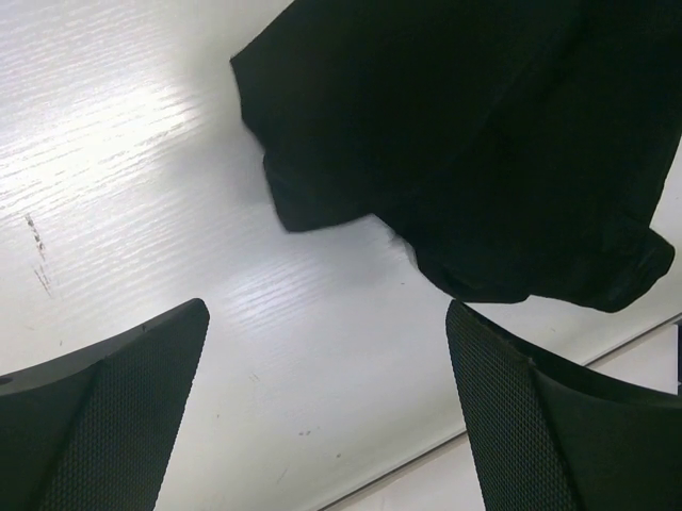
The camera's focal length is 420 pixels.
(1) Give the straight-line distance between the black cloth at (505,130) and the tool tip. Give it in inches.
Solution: About 7.5 in from the black cloth at (505,130).
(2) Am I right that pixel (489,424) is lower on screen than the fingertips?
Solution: Yes.
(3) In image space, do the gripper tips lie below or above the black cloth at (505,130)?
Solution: The gripper tips appear below the black cloth at (505,130) in the camera image.
